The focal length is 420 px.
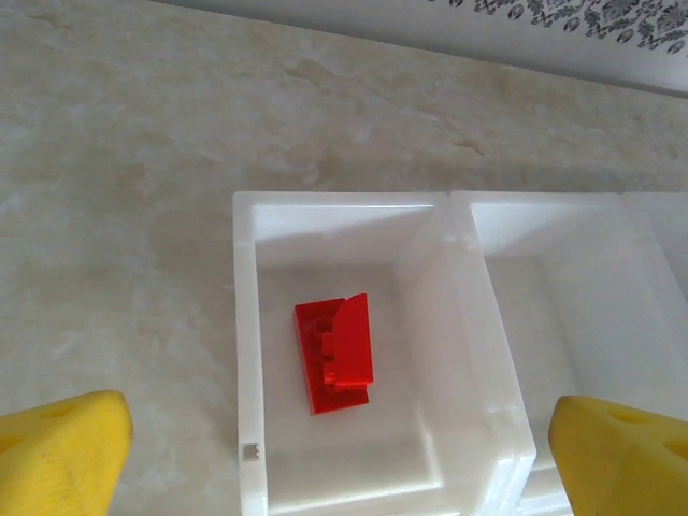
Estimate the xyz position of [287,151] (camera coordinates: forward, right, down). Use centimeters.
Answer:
(33.2, -3.9, -8.7)

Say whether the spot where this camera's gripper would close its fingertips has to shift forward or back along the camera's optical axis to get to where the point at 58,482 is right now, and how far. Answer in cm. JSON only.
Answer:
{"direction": "back", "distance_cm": 2.2}

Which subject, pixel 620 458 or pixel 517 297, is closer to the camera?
pixel 620 458

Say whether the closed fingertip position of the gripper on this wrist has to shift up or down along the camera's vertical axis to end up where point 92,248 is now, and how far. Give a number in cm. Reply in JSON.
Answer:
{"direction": "up", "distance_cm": 4.2}

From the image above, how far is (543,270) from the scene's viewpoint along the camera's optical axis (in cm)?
32.5

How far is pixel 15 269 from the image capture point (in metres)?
0.256

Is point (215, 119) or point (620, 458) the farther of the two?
point (215, 119)

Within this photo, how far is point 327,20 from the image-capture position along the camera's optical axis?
1.329 ft

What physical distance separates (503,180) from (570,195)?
10.5 cm

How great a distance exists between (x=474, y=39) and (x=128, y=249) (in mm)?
379

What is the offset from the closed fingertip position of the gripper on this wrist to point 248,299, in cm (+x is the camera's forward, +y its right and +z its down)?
(10.3, -4.2, -1.7)

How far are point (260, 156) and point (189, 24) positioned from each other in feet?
0.499

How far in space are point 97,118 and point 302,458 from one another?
10.98 inches

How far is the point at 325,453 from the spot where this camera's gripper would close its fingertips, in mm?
170

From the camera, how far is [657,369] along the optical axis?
0.784ft

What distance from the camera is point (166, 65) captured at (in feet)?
1.128

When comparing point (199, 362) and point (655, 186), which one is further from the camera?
point (655, 186)

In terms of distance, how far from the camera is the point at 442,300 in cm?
23.5

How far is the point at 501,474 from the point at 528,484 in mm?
45

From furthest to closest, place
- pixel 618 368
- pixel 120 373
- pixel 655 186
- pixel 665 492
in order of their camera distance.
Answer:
pixel 655 186
pixel 618 368
pixel 120 373
pixel 665 492

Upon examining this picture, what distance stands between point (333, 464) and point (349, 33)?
38.3cm

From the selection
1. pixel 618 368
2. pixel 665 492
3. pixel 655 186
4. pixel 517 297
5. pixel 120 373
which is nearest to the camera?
pixel 665 492

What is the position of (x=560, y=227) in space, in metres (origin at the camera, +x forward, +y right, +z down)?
(0.285, 0.152, -0.023)

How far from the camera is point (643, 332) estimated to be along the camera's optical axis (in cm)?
24.7

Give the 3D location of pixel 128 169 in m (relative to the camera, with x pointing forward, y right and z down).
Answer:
(0.299, -0.148, -0.066)

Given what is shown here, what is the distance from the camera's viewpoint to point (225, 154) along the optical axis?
1.048 feet

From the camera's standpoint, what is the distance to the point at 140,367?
0.248 meters
